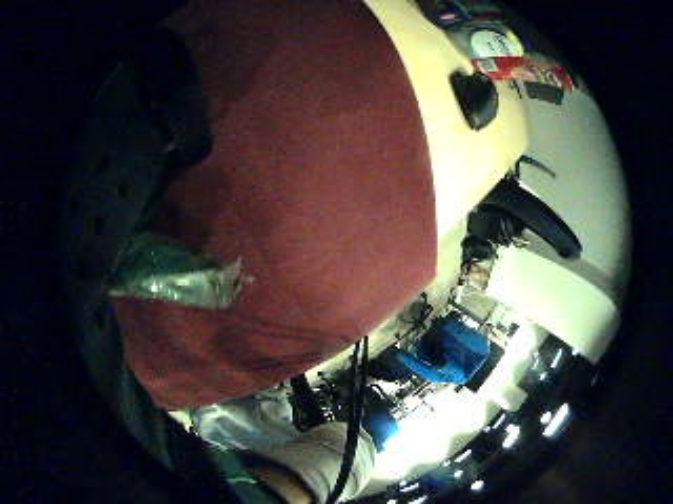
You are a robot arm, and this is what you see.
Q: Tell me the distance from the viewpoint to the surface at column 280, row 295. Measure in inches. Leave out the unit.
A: 2.9
